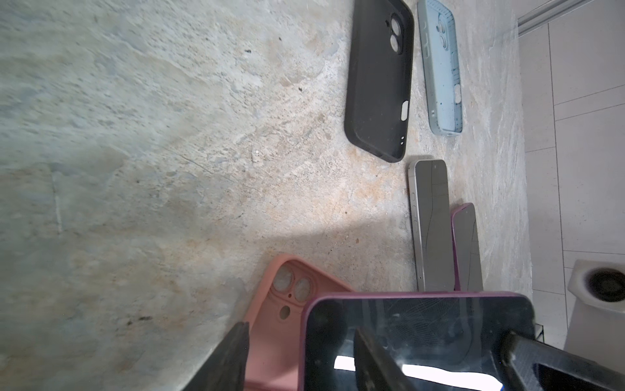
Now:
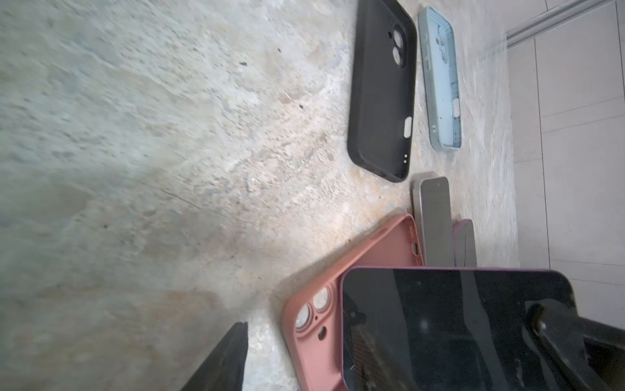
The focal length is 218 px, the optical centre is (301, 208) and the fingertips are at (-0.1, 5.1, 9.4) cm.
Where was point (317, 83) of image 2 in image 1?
[315, 69]
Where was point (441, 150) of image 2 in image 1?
[442, 135]
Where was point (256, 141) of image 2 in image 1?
[259, 119]
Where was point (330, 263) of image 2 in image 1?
[327, 232]
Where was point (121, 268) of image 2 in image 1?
[150, 216]
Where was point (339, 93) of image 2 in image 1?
[336, 77]
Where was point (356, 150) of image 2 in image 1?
[353, 130]
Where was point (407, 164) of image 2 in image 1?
[404, 145]
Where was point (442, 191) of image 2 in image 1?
[439, 173]
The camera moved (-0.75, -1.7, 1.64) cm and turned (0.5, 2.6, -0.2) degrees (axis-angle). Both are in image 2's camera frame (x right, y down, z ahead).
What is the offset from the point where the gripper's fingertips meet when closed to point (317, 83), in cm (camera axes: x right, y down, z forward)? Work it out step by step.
In image 1: (315, 69)
Lens distortion: small
Corrected for the turn = (315, 69) rotated by (-0.5, -2.6, 0.2) degrees = (306, 72)
Disparity in x = 306 - 317 = -11 px
Pixels from centre = 306 - 301 = 5 px
Depth = (focal length × move right - pixels from centre × move ahead) / disparity = (218 × (-0.75) - 5 × 1.64) / (-11) = (-163.5 - 8.2) / (-11) = -171.7 / (-11) = 15.6 cm
Right of the camera ≈ 1.1 cm
Down from the camera ≈ -8.3 cm
From the fingertips = (right, down, depth) - fingertips = (1.1, -8.3, 15.6) - (-0.1, 5.1, 9.4) = (1.2, -13.4, 6.2) cm
Between the fingers? no
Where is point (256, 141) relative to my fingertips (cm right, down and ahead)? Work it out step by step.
In image 1: (259, 119)
Lens distortion: small, but non-square pixels can throw off triangulation
Depth ≈ 11.8 cm
Right of the camera ≈ -2.5 cm
Down from the camera ≈ -3.4 cm
From the fingertips = (right, down, depth) - fingertips = (-2.5, -3.4, 11.8) - (-0.1, 5.1, 9.4) = (-2.4, -8.5, 2.4) cm
Between the fingers? no
